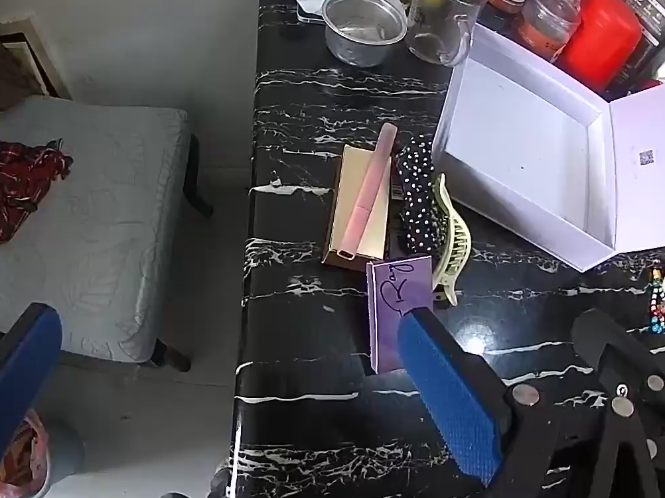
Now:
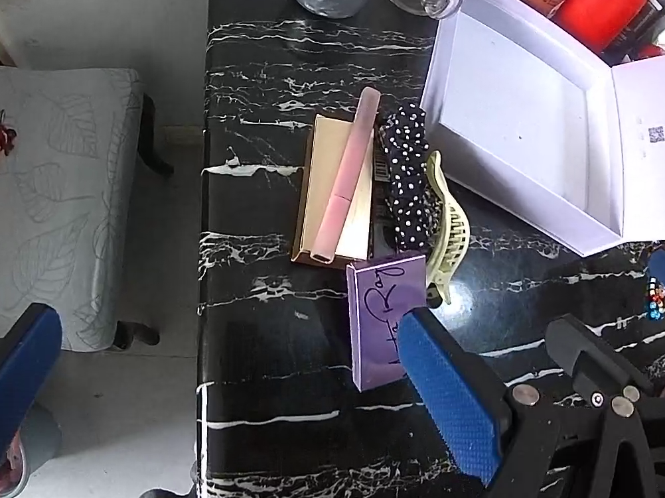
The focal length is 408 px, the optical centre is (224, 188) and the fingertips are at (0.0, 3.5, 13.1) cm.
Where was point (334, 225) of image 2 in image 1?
[357, 229]
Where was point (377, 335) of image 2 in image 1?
[391, 323]
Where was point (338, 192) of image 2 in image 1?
[361, 203]
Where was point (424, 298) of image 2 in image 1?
[432, 298]
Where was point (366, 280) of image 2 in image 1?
[381, 273]
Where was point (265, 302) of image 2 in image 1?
[298, 296]
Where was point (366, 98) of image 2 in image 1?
[385, 131]
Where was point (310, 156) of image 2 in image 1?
[339, 177]
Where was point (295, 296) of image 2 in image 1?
[324, 293]
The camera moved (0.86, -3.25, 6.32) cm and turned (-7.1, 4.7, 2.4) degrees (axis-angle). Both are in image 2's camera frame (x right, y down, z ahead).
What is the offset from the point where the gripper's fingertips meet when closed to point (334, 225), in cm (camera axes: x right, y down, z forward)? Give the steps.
Match in image 1: (357, 229)
Lens distortion: small
Without the rotation = (357, 229) rotated by (7.1, -4.7, -2.4) degrees = (321, 173)
Shift in y = 173 - 225 = -52 px
Pixels from centre = 173 - 188 = -15 px
Depth = (focal length * move down - pixels from centre * move ahead) / shift = (408 * (-3.25) - (-15) * 6.32) / (-52) = (-1326 - (-94.8)) / (-52) = -1231.2 / (-52) = 23.7 cm
Right of the camera: about 6.6 cm
Down from the camera: about 2.2 cm
From the fingertips = (right, down, depth) - fingertips = (6.6, 2.2, 23.7) - (0.0, 3.5, 13.1) = (6.6, -1.3, 10.6) cm
Between the fingers? no
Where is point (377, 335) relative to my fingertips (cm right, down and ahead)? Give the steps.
Match in image 1: (391, 323)
Lens distortion: noticeable, but triangulation still works here
Without the rotation = (391, 323) rotated by (7.1, -4.7, -2.4) degrees = (353, 260)
Shift in y = 260 - 335 = -75 px
Pixels from centre = 260 - 188 = 72 px
Depth = (focal length * move down - pixels from centre * move ahead) / shift = (408 * (-3.25) - 72 * 6.32) / (-75) = (-1326 - 455.04) / (-75) = -1781.04 / (-75) = 23.7 cm
Right of the camera: about 9.8 cm
Down from the camera: about 9.4 cm
From the fingertips = (right, down, depth) - fingertips = (9.8, 9.4, 23.7) - (0.0, 3.5, 13.1) = (9.8, 5.9, 10.6) cm
Between the fingers? no
